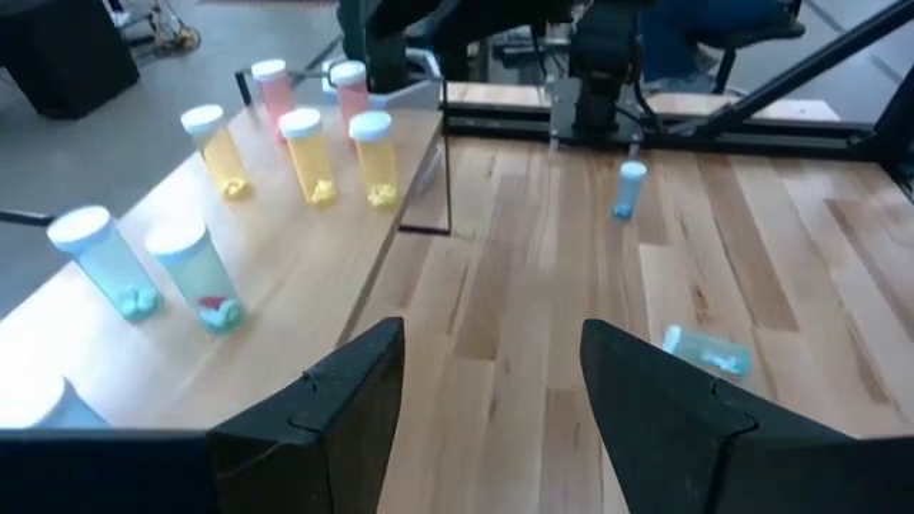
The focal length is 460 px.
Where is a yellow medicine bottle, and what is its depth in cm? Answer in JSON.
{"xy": [300, 122], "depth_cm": 29.2}
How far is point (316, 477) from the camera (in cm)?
5.3
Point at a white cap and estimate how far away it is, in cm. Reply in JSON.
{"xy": [80, 229], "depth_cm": 22.0}
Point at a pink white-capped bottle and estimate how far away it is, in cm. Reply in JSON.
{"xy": [267, 72], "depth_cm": 35.5}
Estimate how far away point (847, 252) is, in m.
0.478
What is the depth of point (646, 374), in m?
0.078
